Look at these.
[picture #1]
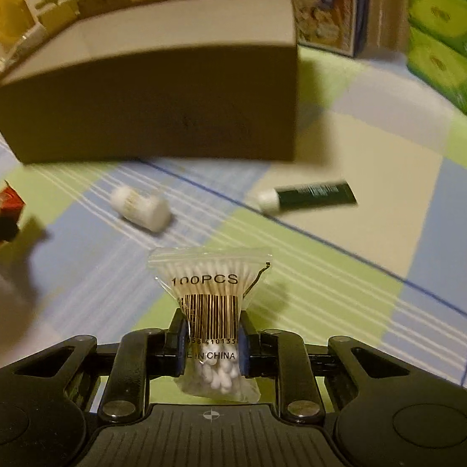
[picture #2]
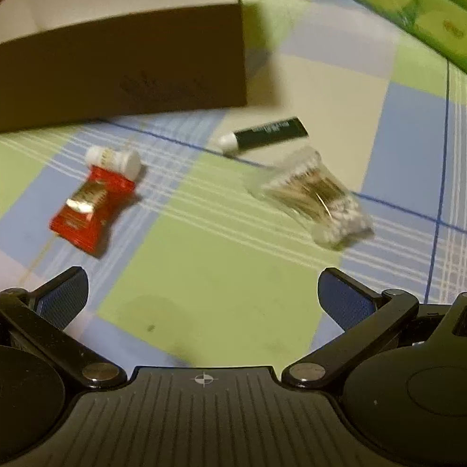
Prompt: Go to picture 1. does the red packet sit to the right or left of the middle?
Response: left

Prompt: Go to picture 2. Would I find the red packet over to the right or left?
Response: left

